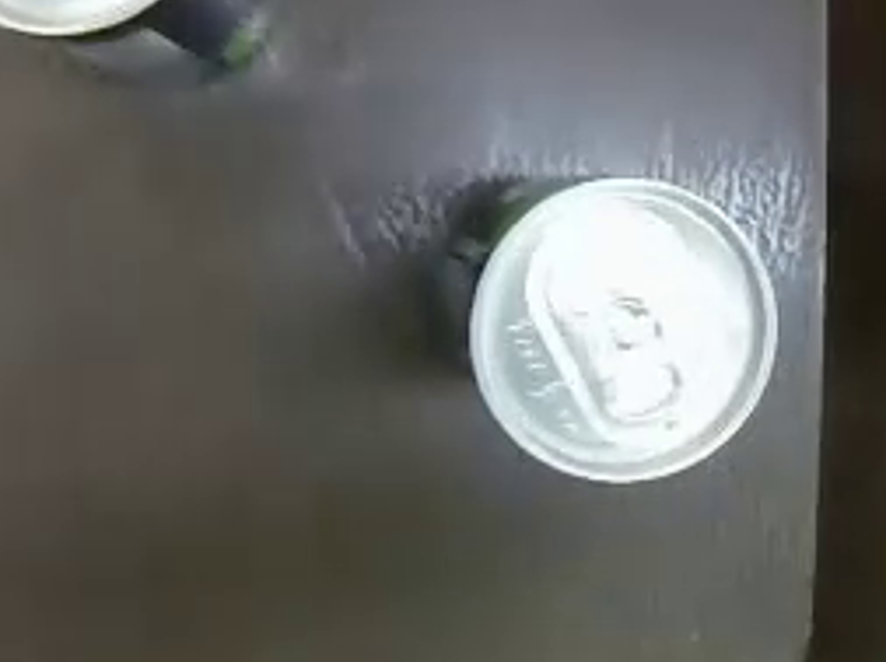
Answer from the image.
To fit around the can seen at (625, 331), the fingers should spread 5.3 centimeters.
